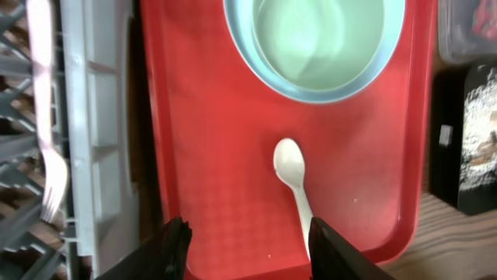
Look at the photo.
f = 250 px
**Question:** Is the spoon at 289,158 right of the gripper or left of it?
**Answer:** right

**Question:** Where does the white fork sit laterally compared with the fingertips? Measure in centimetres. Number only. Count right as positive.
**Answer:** -14.6

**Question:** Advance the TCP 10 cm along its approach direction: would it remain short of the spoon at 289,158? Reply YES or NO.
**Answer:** YES

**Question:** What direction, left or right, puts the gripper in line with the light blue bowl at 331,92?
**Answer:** right

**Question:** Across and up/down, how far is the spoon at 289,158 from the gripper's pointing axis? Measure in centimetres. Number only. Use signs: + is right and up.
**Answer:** (4.2, -6.0)

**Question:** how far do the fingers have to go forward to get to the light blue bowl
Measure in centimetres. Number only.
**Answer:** 18.4

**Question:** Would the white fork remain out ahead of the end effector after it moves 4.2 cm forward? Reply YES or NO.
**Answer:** YES

